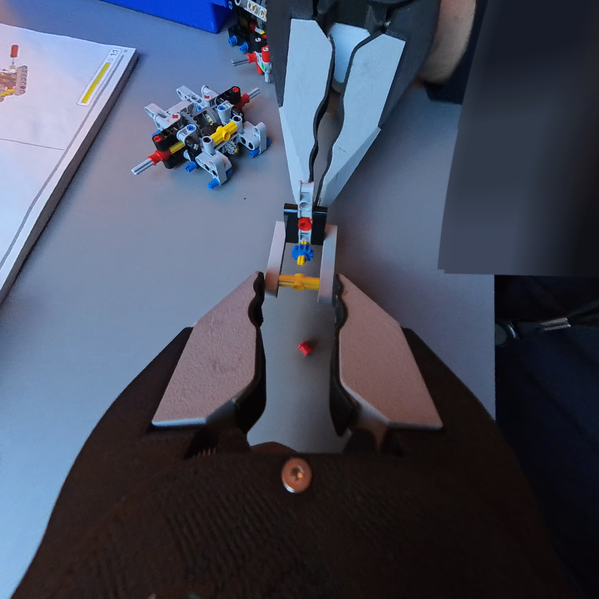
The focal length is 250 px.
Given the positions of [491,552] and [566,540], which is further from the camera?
[566,540]

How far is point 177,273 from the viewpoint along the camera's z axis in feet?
0.59

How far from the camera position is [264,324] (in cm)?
17.3

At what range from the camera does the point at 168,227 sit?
190mm

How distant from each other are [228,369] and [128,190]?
0.648 feet

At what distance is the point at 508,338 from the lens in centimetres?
21.9

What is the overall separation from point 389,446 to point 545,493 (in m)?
0.26

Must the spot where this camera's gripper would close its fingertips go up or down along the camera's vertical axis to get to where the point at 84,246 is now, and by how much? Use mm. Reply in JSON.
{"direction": "up", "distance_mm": 23}

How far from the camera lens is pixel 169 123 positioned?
7.39 inches

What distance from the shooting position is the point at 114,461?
0.181ft

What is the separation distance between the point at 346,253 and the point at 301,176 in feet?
0.21

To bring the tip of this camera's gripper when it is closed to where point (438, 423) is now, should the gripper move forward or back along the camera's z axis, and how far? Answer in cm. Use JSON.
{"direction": "back", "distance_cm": 9.0}

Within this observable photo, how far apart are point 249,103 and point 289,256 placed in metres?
0.16

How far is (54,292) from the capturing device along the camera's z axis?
16.9cm

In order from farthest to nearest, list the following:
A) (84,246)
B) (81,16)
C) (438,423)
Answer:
(81,16)
(84,246)
(438,423)

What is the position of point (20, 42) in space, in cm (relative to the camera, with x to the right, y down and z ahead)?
(-25.8, -23.7, 23.2)

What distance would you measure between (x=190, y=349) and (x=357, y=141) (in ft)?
0.48

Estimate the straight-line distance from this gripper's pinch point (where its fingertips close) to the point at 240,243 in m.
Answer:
0.07

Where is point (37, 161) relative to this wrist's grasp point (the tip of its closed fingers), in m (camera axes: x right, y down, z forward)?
(-0.199, -0.090, 0.040)

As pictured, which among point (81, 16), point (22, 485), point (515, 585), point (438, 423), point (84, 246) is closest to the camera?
point (515, 585)

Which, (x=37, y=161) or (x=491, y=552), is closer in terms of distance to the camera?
(x=491, y=552)

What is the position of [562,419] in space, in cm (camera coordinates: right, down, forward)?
(19.6, 9.0, 18.8)

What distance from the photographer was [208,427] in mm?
63

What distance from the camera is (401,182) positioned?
22.1cm

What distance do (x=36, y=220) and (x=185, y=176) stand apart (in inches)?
4.18

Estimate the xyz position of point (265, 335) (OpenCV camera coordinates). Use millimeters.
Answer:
(-23, 25, 171)

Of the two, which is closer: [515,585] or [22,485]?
[515,585]
